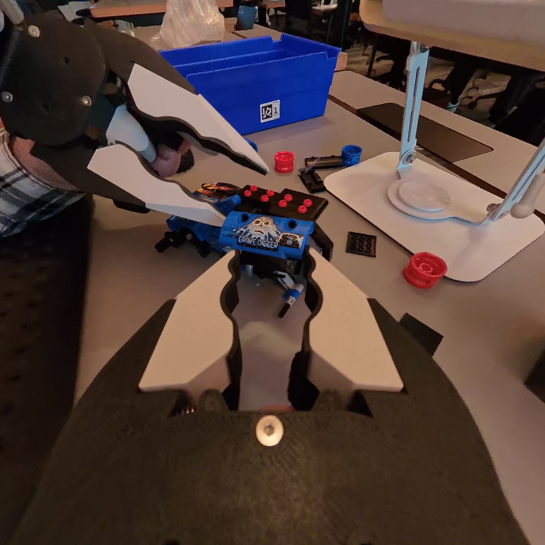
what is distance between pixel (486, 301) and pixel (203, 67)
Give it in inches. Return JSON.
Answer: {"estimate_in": 25.2}
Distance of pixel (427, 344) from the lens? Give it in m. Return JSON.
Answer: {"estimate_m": 0.188}
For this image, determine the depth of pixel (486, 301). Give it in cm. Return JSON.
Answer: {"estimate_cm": 21.1}
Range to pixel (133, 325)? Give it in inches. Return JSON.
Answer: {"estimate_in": 8.3}
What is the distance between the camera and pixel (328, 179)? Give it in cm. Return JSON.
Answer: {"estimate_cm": 33.5}
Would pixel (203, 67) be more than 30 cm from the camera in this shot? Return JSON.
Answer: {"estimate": true}
